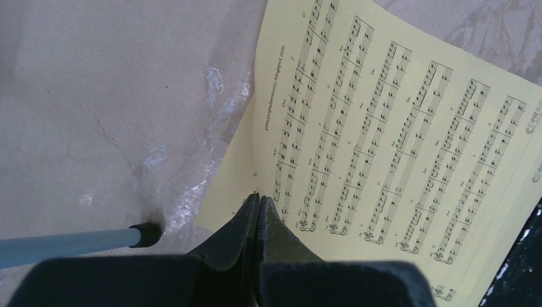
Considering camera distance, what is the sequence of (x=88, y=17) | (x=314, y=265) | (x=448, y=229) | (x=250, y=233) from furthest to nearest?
1. (x=448, y=229)
2. (x=88, y=17)
3. (x=250, y=233)
4. (x=314, y=265)

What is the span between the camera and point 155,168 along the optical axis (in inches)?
8.82

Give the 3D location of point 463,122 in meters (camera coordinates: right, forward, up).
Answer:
(0.172, 0.249, 0.031)

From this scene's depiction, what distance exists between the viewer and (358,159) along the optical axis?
243 mm

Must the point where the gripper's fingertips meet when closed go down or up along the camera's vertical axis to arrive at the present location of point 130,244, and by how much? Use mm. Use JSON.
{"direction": "down", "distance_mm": 40}

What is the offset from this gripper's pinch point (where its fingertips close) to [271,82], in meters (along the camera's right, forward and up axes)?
(0.005, 0.074, 0.084)

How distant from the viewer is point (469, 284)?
27.6 cm

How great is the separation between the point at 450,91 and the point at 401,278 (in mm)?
264

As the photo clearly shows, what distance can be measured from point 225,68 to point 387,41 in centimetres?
13.7

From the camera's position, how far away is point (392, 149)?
0.245m

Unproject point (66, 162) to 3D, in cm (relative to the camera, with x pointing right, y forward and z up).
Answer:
(-16.6, 21.6, -0.5)

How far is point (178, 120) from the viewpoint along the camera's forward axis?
0.723 ft

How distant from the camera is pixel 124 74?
211 mm

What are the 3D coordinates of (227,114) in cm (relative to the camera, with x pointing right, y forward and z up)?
(-3.9, 22.4, 3.3)

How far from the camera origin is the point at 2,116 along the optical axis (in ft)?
0.675

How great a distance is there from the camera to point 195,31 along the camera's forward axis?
21.2 cm

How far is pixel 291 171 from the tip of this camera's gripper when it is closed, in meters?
0.091

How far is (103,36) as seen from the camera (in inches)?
8.08

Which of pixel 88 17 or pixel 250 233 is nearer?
pixel 250 233

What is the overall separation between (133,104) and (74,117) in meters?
0.046

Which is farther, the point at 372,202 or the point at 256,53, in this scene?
the point at 372,202

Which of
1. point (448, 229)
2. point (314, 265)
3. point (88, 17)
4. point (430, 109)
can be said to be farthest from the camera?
point (448, 229)

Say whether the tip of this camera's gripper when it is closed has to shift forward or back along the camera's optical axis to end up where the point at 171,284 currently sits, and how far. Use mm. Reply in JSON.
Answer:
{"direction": "back", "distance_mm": 117}

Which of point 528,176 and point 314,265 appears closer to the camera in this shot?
point 314,265

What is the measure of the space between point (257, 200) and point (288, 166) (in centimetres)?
10.4

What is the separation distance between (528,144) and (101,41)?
38.5 cm

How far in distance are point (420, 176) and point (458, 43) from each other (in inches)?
4.75
